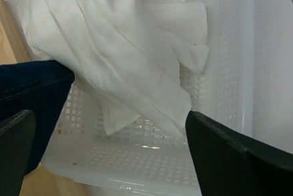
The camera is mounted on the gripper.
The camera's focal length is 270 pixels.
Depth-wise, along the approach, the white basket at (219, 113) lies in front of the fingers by 4.5 in.
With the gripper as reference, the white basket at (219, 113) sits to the right.
